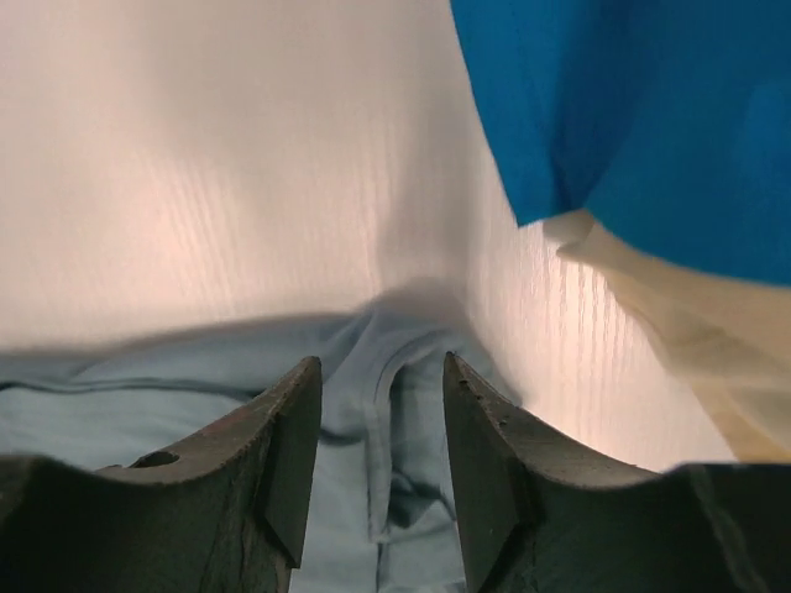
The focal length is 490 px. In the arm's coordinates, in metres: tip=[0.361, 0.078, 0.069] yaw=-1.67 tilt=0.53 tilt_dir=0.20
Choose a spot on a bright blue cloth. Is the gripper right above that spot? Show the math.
Bright blue cloth: pixel (643, 111)
Going straight down, the gripper lands at: (406, 304)
Error right in the image ≈ 0.060 m
Error up in the image ≈ 0.074 m
Image right, in the arm's axes = (cos(yaw), sin(yaw)) = (cos(-1.67), sin(-1.67)) = (-0.099, -0.995)
Image up, in the arm's axes = (-sin(yaw), cos(yaw)) = (0.995, -0.099)
Move = error right × image right + error up × image up = 0.060 × (-0.099, -0.995) + 0.074 × (0.995, -0.099) = (0.068, -0.067) m
New position = tip + move = (0.361, 0.078) + (0.068, -0.067) = (0.429, 0.011) m
Length of the move = √(0.068² + (-0.067)²) = 0.095 m
Lined up (within 0.02 m)? 0.095 ≥ 0.02, so no
